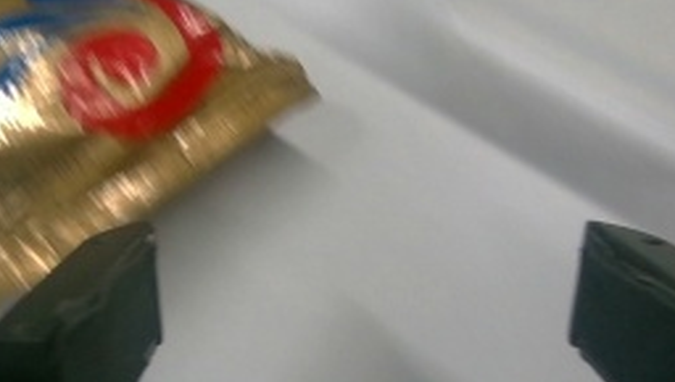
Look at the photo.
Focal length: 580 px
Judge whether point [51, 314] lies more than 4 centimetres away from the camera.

Yes

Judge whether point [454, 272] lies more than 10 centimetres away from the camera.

Yes

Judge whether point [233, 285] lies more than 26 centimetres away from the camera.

No

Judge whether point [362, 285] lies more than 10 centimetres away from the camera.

Yes

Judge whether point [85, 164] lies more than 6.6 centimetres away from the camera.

Yes

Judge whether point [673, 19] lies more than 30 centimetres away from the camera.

No

